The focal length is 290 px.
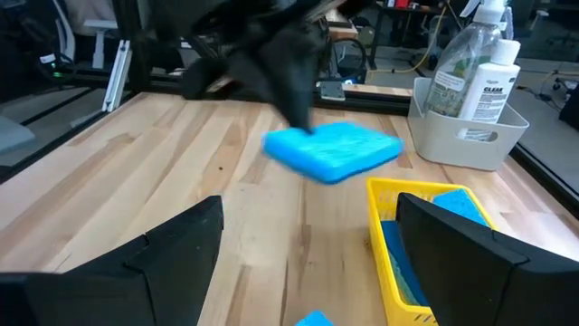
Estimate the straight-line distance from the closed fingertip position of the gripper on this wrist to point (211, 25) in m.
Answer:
0.166

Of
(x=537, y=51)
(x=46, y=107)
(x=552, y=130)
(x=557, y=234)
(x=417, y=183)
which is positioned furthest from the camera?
(x=537, y=51)

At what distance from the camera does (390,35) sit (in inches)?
161.72

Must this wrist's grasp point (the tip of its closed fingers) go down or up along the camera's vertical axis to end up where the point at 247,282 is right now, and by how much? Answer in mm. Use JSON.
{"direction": "down", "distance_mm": 94}

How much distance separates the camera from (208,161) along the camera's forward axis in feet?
1.421

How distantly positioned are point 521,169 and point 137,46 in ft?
2.401

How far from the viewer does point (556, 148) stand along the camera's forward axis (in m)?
2.368

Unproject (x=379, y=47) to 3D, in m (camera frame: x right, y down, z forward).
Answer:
(1.313, -1.612, 4.205)

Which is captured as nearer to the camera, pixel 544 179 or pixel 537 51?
pixel 544 179

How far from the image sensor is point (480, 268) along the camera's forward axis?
6.6cm

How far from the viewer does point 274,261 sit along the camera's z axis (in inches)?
11.55

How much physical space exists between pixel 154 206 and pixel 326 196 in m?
0.211

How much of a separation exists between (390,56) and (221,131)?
4.148 m

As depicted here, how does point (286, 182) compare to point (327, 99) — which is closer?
point (286, 182)

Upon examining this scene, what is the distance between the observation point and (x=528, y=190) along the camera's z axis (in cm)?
41.8

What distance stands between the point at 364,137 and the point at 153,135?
0.381 metres

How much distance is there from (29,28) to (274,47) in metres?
0.695

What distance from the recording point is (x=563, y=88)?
339.4 cm

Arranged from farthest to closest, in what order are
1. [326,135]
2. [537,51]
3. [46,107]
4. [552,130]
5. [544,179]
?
[537,51], [552,130], [46,107], [544,179], [326,135]

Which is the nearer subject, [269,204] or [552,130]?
[269,204]

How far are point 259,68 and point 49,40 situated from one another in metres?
0.685

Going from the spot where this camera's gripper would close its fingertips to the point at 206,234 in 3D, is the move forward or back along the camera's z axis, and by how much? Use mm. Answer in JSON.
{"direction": "back", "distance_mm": 21}

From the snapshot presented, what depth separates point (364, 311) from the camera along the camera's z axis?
0.837 ft

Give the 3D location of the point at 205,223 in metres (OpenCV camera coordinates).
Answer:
(-0.024, 0.019, 0.087)

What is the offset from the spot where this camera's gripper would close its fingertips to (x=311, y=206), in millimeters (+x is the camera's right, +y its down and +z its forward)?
(19, 38, 257)

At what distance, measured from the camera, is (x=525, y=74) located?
384.8 centimetres

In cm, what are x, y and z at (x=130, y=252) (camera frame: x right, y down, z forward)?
(-3.5, 2.1, 6.5)
